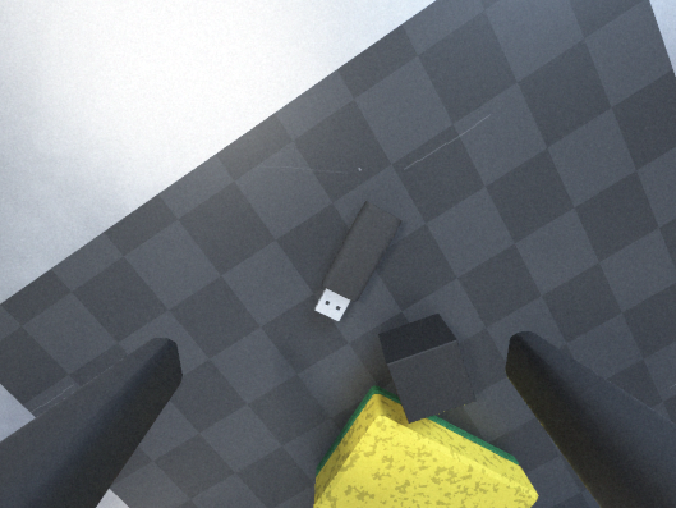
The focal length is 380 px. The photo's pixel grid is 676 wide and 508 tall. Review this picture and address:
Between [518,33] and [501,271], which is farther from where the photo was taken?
[501,271]

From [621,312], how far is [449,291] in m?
0.085

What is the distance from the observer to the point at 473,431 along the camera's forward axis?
189mm

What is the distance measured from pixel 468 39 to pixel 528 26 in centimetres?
2.4

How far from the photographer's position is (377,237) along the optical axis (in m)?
0.157

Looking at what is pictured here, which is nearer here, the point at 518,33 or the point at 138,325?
the point at 518,33

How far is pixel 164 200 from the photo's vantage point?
0.163 meters

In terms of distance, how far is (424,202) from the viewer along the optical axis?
0.537 ft

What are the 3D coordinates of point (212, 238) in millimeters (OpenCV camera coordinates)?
(-54, -6, 166)

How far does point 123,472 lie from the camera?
19.2 centimetres

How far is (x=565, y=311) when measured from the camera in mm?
175

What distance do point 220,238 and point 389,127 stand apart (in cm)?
8.5

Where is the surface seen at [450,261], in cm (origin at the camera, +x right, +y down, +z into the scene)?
(5.1, 0.4, 16.9)

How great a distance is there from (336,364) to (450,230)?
0.082 meters

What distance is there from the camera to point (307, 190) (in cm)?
16.2

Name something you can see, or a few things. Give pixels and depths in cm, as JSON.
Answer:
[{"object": "sponge", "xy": [421, 485], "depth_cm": 16.4}, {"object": "block", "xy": [426, 367], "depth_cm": 14.8}]

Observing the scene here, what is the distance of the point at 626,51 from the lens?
0.496 ft
